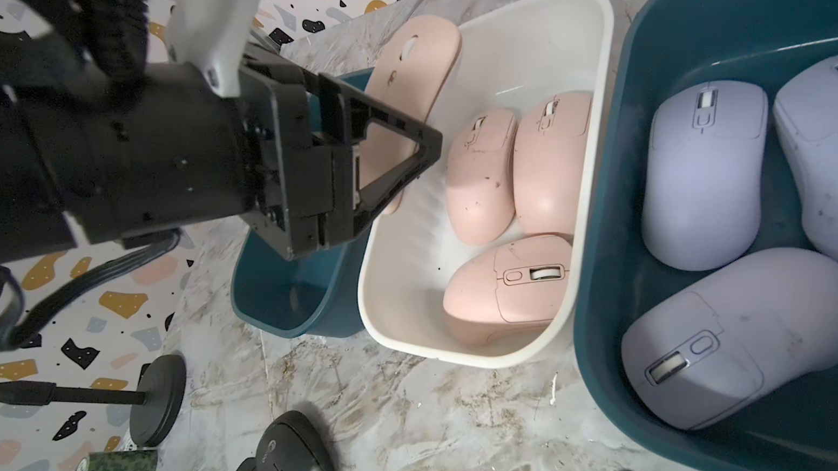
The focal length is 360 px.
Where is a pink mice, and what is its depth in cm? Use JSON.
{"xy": [506, 291], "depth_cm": 23.4}
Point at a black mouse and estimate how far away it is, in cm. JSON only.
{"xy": [290, 450], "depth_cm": 31.2}
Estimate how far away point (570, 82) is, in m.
0.29
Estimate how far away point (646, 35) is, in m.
0.21
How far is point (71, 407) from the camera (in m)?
0.54
